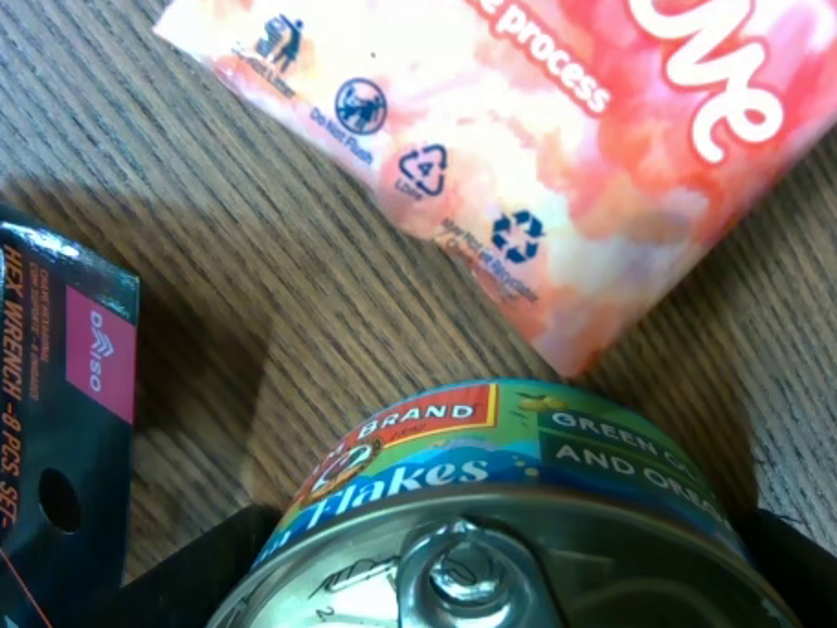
up/down move to align with the can at pixel (x=503, y=524) (tool frame) - Up by 0.027 m.
the packet at pixel (x=564, y=127) separation from fingertips - 0.068 m.
the can at pixel (x=503, y=524) z distance from camera - 0.060 m.
